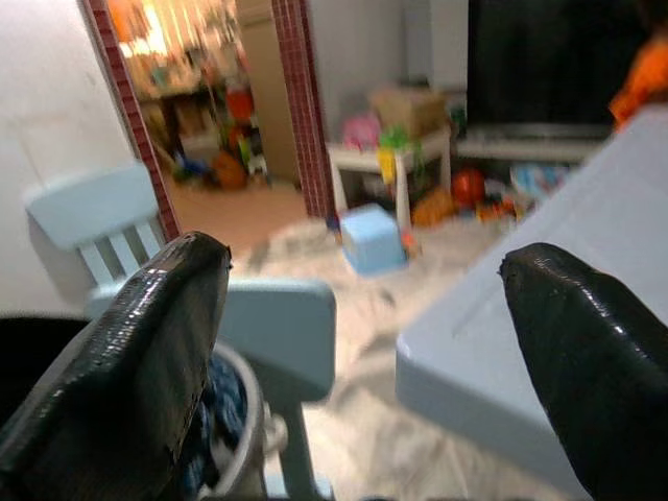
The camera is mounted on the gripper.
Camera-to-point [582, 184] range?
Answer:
~45.3 cm
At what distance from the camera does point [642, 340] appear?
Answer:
~6.4 cm
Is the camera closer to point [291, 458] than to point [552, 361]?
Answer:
No
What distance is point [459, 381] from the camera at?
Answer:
~22.6 cm
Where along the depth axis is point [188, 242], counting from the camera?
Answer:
~8.7 cm
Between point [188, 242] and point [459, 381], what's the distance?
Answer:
~18.5 cm
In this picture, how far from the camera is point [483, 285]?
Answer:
~29.6 cm
